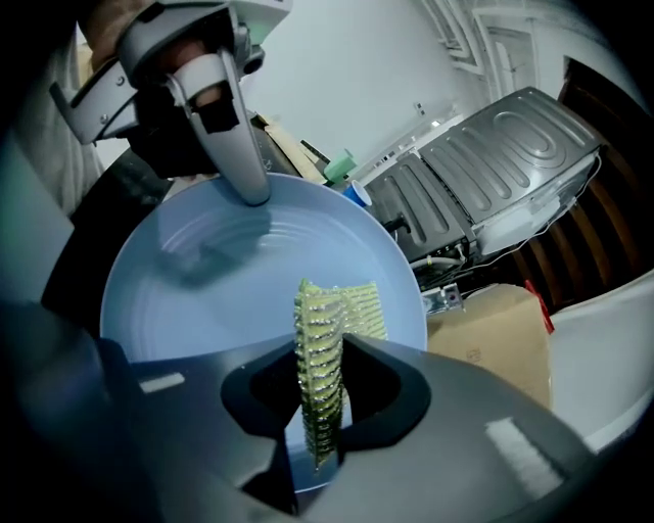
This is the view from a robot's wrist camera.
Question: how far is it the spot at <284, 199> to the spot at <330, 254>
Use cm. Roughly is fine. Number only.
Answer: 6

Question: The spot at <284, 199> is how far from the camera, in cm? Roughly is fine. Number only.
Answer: 12

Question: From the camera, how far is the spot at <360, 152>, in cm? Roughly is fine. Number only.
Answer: 198

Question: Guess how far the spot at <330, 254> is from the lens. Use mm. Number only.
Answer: 146

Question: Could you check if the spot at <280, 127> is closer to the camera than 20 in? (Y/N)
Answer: Y

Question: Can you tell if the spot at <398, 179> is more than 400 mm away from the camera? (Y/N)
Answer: Y

